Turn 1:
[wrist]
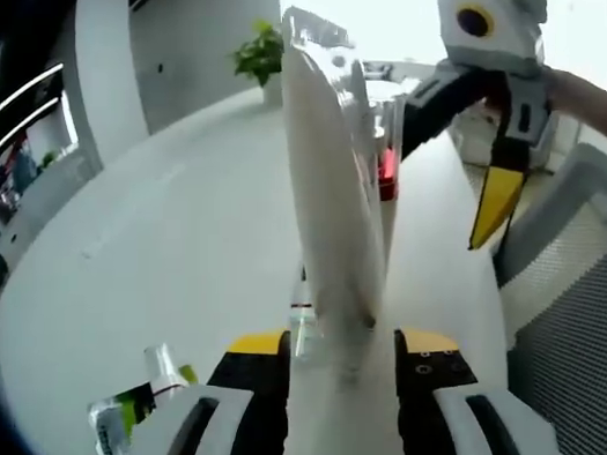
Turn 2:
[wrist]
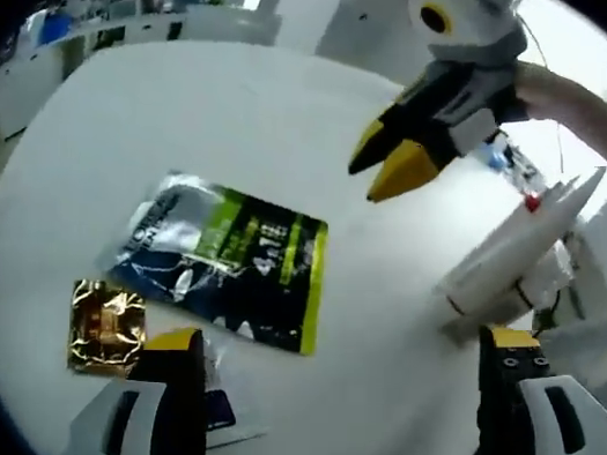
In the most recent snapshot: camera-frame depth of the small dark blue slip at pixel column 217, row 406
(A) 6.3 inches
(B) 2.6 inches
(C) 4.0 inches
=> C
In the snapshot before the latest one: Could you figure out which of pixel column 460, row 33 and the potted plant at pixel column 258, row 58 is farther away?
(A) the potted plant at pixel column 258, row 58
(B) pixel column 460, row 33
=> A
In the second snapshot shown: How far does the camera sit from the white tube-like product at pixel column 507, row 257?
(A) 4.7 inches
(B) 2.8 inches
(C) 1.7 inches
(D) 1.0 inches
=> A
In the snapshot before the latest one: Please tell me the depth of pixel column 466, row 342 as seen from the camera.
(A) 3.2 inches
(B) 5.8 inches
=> B
